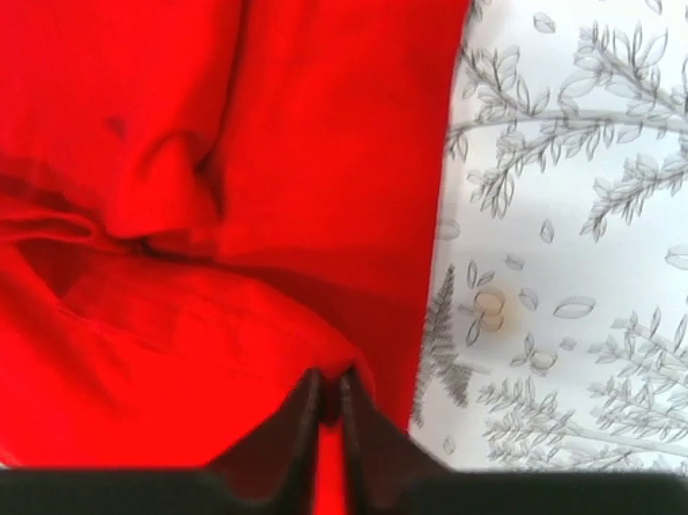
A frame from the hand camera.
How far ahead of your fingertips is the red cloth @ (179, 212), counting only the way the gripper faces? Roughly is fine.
Approx. 5 cm.

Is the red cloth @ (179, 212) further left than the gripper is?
Yes.

